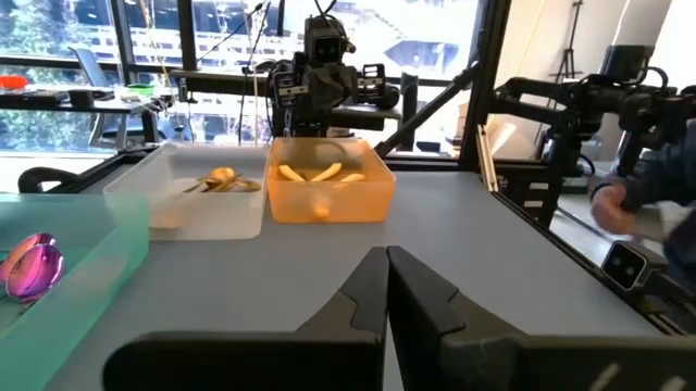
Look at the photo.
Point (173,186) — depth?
60.0 centimeters, roughly.
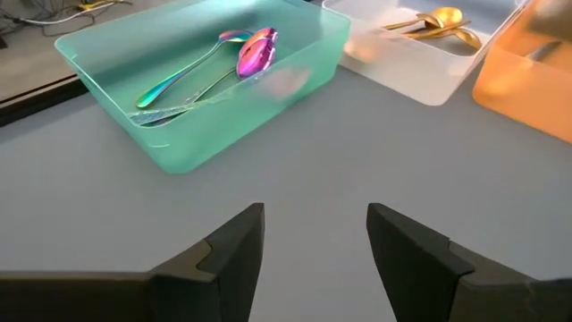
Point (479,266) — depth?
6.1 centimeters, roughly.
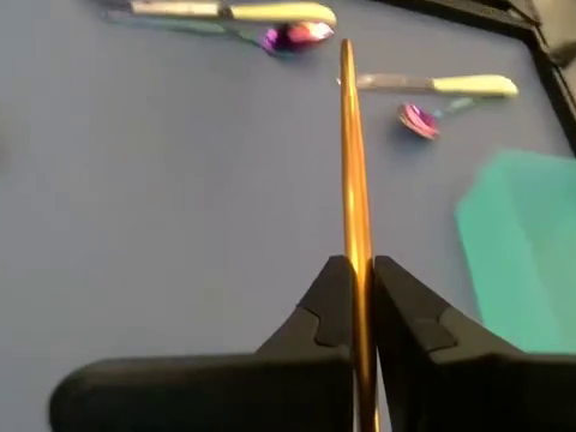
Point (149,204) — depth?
27.4 centimeters, roughly.
